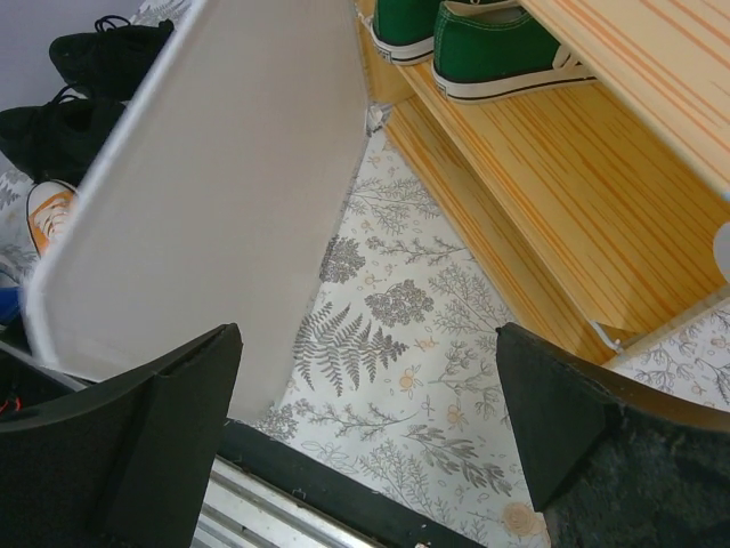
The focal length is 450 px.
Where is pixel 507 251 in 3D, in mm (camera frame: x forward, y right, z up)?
(483, 149, 30)

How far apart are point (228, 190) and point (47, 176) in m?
0.48

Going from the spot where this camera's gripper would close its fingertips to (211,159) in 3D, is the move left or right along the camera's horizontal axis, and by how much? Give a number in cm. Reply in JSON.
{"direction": "left", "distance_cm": 9.8}

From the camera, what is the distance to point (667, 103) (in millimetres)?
173

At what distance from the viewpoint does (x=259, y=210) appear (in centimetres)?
34.8

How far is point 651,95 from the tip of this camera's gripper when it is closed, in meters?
0.15

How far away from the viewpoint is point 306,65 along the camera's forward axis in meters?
0.38

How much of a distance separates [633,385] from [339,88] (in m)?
0.44

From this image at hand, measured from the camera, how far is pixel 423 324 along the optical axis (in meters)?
0.48

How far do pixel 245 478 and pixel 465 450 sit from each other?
8.74 inches

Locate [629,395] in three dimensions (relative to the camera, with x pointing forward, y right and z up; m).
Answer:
(0.084, 0.049, -0.022)

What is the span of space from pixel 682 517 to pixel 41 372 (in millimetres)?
637

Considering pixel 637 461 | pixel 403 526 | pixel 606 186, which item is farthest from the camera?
pixel 403 526

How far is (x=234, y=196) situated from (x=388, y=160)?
11.94 inches

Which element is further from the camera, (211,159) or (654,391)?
(211,159)

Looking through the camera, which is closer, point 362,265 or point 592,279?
point 592,279

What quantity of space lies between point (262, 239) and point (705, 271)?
0.33m

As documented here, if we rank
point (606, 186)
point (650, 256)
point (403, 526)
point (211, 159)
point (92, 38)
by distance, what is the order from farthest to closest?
point (92, 38)
point (403, 526)
point (606, 186)
point (650, 256)
point (211, 159)

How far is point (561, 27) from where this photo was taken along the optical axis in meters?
0.20

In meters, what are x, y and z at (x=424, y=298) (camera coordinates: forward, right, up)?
(0.494, 0.062, -0.021)

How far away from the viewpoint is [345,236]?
53.8cm

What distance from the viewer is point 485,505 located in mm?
410

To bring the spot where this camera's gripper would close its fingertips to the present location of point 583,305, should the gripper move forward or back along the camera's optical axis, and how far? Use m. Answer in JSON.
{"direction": "forward", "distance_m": 0.161}

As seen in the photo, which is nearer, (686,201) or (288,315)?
(686,201)

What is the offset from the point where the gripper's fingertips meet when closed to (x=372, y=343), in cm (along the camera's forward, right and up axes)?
(33.4, 0.4, -5.0)

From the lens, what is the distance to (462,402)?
1.464 ft

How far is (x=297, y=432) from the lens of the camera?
46.0 cm
